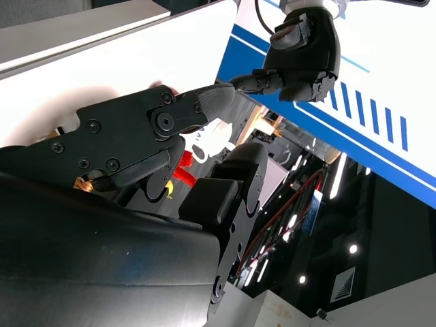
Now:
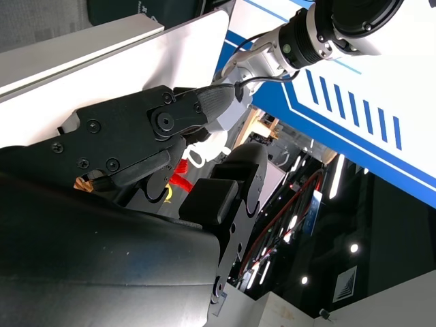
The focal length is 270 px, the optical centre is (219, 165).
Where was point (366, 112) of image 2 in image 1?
[373, 111]
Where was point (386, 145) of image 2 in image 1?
[392, 146]
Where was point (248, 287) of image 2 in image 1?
[246, 285]
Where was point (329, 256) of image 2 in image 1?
[328, 256]
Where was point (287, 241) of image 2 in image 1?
[286, 240]
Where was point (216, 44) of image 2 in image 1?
[222, 36]
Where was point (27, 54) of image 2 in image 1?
[22, 33]
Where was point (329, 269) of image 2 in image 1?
[327, 269]
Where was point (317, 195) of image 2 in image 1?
[317, 195]
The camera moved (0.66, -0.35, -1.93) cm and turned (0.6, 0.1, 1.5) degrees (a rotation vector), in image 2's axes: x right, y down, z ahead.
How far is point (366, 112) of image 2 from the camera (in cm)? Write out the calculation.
In image 1: (373, 111)
Lens distortion: small
Corrected for the turn = (373, 111) rotated by (-0.6, -0.1, -1.5) degrees = (371, 110)
Shift in x = 371 - 366 = 5 px, too small to triangulate
Depth by eye ≈ 105.7 cm
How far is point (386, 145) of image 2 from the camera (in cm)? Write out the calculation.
In image 1: (392, 146)
Lens distortion: small
Corrected for the turn = (392, 146) rotated by (-0.6, -0.1, -1.5) degrees = (391, 144)
Shift in x = 391 - 386 = 5 px, too small to triangulate
Depth by eye ≈ 109.2 cm
